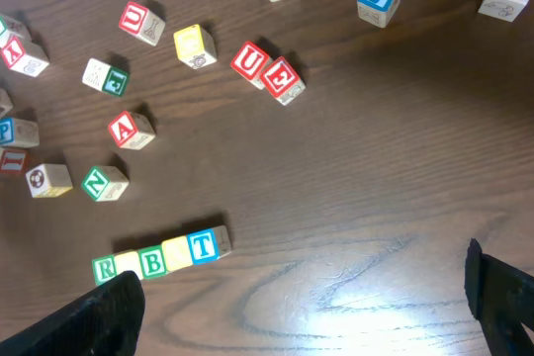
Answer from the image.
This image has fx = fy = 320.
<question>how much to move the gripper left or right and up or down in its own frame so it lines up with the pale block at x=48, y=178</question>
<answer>To line the gripper up with the pale block at x=48, y=178 in its own frame, it should move 0.29 m left and 0.08 m down.</answer>
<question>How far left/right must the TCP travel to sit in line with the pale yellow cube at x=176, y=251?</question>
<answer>For the pale yellow cube at x=176, y=251: 0.12 m left.</answer>
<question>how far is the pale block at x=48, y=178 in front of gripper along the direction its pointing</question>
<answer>0.26 m from the fingertips.</answer>
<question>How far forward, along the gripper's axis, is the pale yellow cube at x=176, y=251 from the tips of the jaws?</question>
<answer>Approx. 0.18 m.</answer>
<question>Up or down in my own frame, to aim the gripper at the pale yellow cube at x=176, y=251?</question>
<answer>For pointing at the pale yellow cube at x=176, y=251, the required vertical shift in gripper coordinates is down.</answer>
